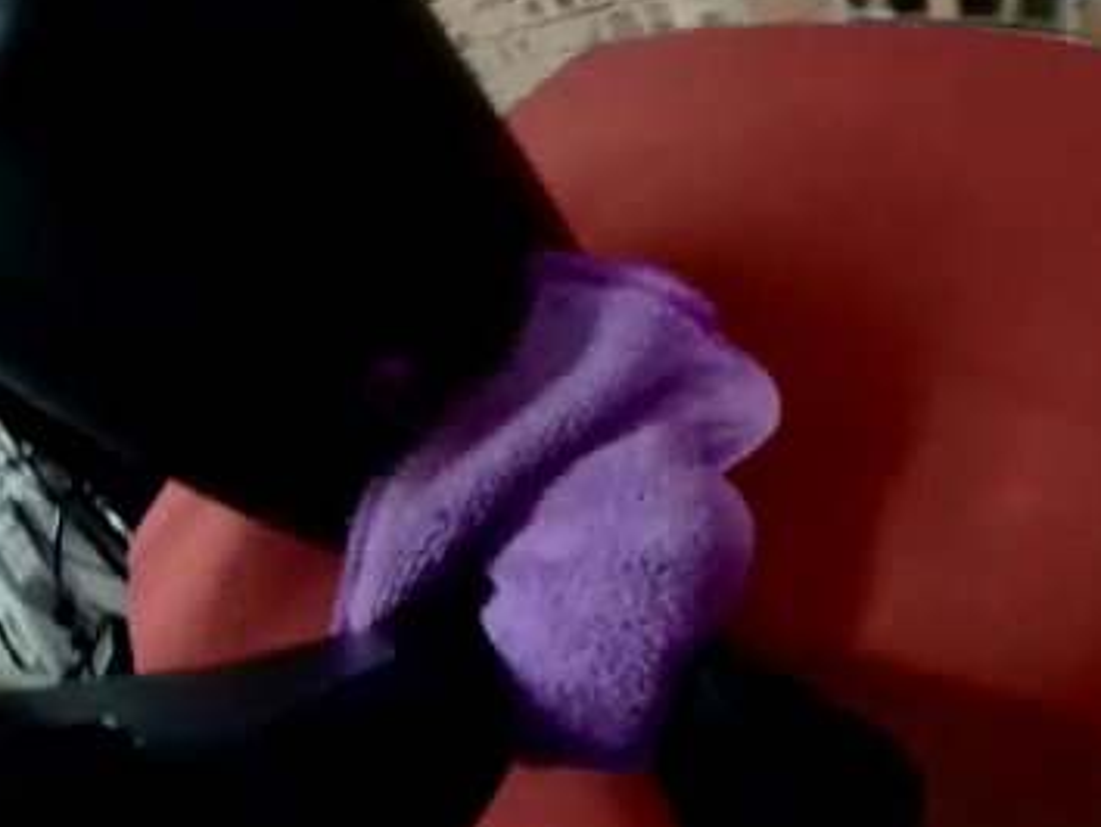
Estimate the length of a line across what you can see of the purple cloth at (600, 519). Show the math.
Physical span: about 6.9 cm
Endpoints: (448, 417), (732, 607)
Apparent span = sqrt((732 - 448)^2 + (607 - 417)^2) = 342 px
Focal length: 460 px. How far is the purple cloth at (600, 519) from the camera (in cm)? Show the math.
Distance from the camera = focal length * physical span / apparent span = 460 * 6.9 / 342 = 9.3 cm
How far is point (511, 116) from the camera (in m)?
0.34
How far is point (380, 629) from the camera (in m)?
0.08
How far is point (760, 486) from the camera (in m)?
0.12
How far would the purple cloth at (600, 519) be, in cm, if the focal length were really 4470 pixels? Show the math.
Distance from the camera = focal length * physical span / apparent span = 4470 * 6.9 / 342 = 90.2 cm
